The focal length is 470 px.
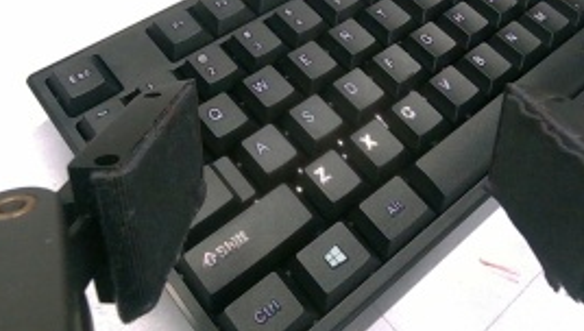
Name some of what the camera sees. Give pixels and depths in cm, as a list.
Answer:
- keyboard (378, 83): 16.6 cm

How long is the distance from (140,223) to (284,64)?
0.325ft

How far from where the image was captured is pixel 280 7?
17.4 cm

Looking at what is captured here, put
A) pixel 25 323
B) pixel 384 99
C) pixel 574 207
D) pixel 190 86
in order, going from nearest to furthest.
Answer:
pixel 25 323
pixel 574 207
pixel 190 86
pixel 384 99

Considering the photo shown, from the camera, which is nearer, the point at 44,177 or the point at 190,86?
the point at 190,86

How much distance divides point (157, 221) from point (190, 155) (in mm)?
21

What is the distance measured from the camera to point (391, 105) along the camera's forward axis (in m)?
0.162

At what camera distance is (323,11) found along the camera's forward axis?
0.179 metres

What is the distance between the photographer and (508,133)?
9.7cm

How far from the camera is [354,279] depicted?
5.14 inches

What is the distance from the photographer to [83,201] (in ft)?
0.259

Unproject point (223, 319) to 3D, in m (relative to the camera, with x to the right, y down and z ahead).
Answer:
(-0.018, 0.040, 0.125)

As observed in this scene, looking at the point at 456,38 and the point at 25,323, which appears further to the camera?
the point at 456,38

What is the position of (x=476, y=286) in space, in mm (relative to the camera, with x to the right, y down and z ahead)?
(58, 38, 147)

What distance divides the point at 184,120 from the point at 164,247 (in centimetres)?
2.7

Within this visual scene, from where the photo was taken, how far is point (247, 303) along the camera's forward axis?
0.411 feet

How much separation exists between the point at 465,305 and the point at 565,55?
102 millimetres

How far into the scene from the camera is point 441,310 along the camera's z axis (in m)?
0.143
